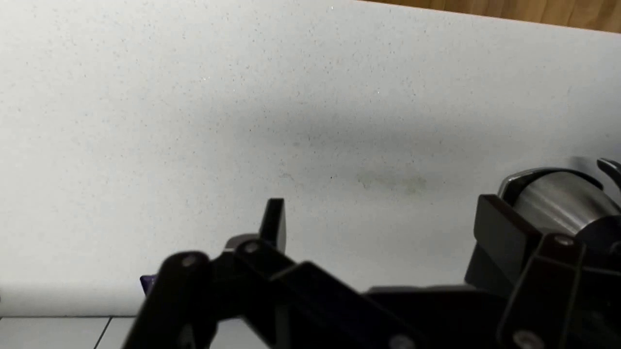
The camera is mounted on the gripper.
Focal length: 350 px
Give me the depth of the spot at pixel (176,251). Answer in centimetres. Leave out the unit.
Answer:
67.1
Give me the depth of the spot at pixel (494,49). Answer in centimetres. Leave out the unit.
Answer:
57.3
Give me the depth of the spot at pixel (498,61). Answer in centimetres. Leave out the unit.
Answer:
58.2
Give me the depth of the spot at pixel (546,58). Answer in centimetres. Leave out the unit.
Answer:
58.8
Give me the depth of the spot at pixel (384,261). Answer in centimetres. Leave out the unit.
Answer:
72.9
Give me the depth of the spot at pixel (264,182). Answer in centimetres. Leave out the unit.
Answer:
63.1
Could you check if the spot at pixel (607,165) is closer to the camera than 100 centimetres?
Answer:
yes
